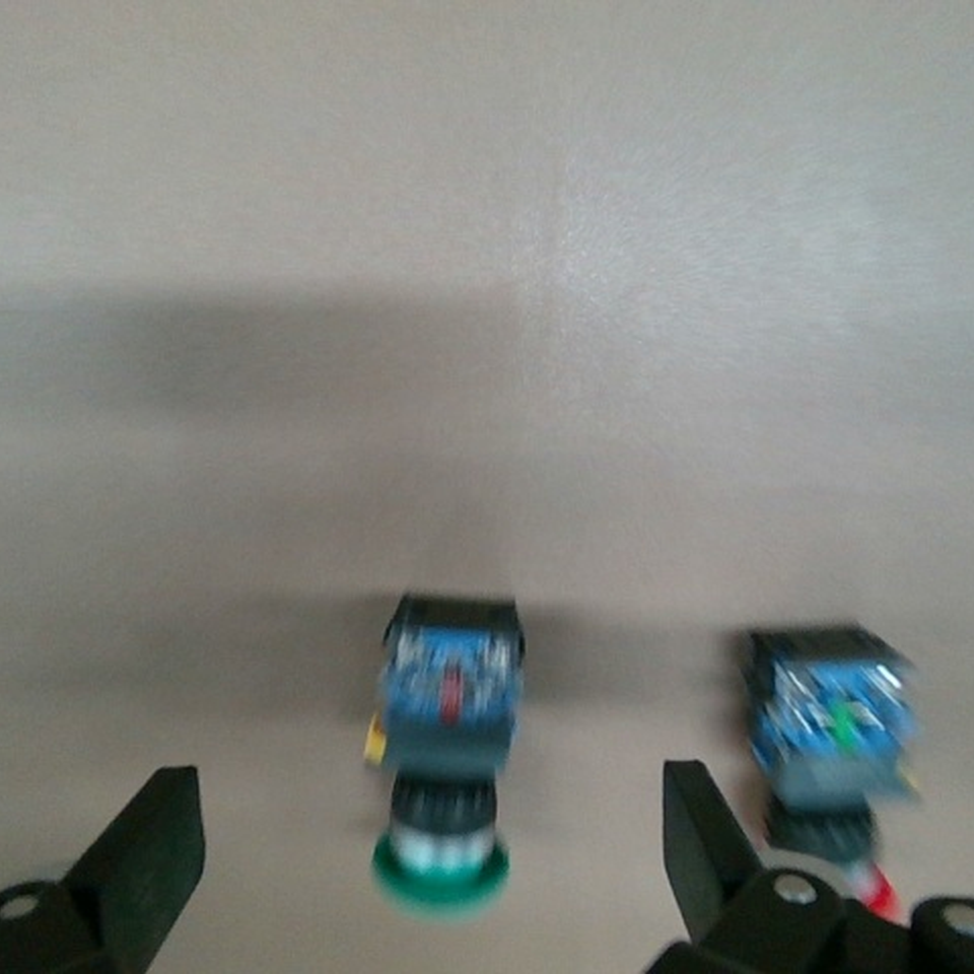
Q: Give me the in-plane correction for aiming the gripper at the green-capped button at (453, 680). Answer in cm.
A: right: 0.4, up: 1.0
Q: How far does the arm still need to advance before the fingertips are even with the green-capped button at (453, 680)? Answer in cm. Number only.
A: 2.9
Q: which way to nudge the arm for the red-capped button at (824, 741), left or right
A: right
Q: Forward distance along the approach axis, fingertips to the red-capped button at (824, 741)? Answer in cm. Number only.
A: 2.7
